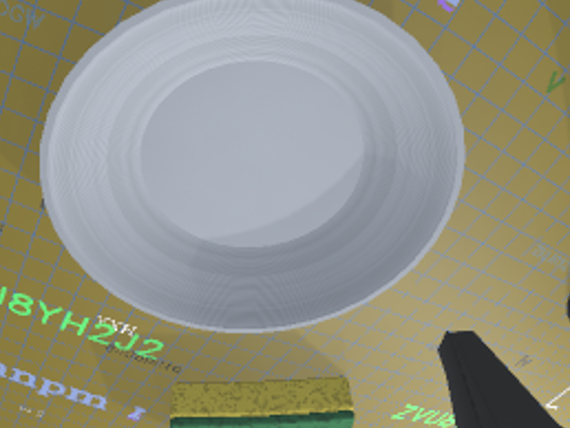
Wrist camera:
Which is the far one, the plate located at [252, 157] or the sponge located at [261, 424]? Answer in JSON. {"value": "sponge"}
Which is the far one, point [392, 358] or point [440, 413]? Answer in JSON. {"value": "point [440, 413]"}
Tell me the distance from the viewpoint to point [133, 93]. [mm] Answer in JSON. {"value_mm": 178}
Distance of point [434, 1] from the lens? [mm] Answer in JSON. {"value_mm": 177}
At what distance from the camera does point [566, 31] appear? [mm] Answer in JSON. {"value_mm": 189}
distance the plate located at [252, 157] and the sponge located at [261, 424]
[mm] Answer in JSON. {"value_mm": 161}
